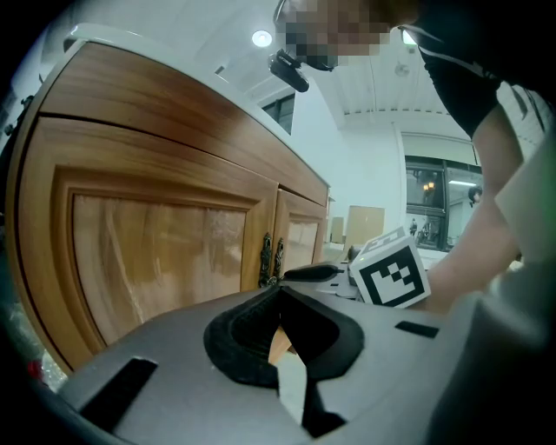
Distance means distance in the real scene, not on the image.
distance from the point at [298, 137] to the point at [248, 132] is roughly 350.8 centimetres
distance from the point at [301, 273] to the point at [258, 273] is roughly 7.1 centimetres
distance from the point at [264, 189] to the point at [307, 196] is roughly 16.2 centimetres
The point at [248, 132] sits 14.5 centimetres from the camera.
In camera coordinates, the point at [307, 196] has a depth of 31.4 centimetres.
In camera coordinates, the point at [301, 273] has a depth of 20.2 centimetres.
Relative to the point at [258, 273], the point at [298, 137] is further back by 281.3 centimetres.
